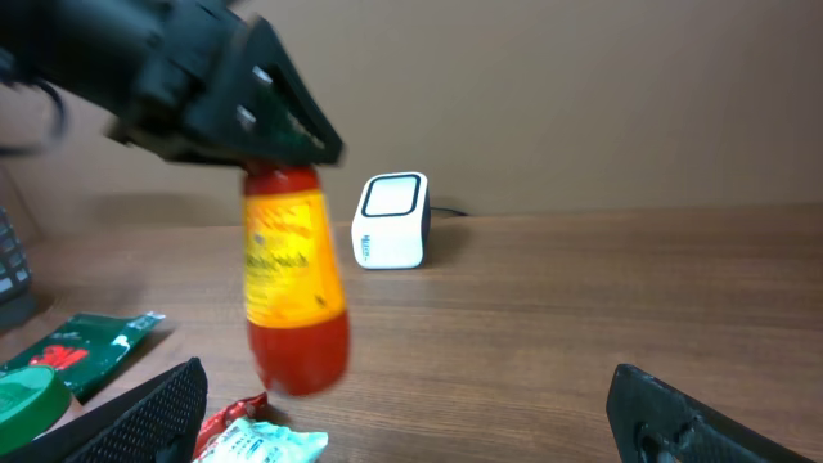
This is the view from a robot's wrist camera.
<question>which direction should the robot hand go, and how much, to face the green-lidded jar at pixel column 39, row 403 straight on
1. left by 10 inches, down by 6 inches 2. right by 10 inches, down by 6 inches 3. right by 10 inches, up by 6 inches 4. left by 10 inches, up by 6 inches</question>
<answer>1</answer>
<question>Q: how far are the fingertips from the sriracha bottle?
1. 5 inches 2. 3 inches</question>
<answer>1</answer>
<question>How far is it, along the gripper's heading, from the fingertips to the green-lidded jar at pixel column 39, row 403?
1. 5 inches 2. 11 inches</question>
<answer>1</answer>
